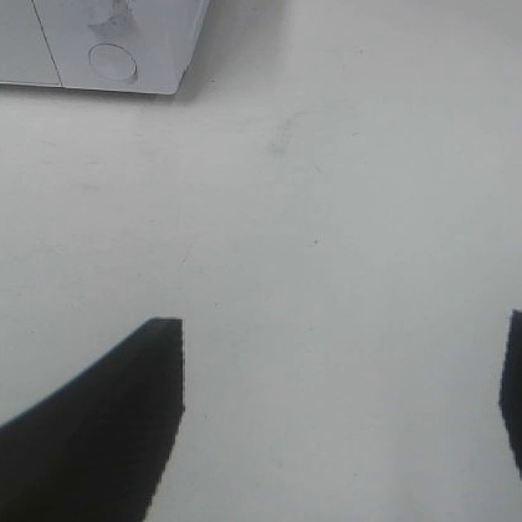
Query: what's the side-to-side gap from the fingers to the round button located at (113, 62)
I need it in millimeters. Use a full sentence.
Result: The left-right offset of the round button located at (113, 62) with respect to the end effector is 174 mm left.
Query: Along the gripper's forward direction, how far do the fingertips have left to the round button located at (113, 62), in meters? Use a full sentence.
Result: The gripper's remaining advance to be level with the round button located at (113, 62) is 0.401 m.
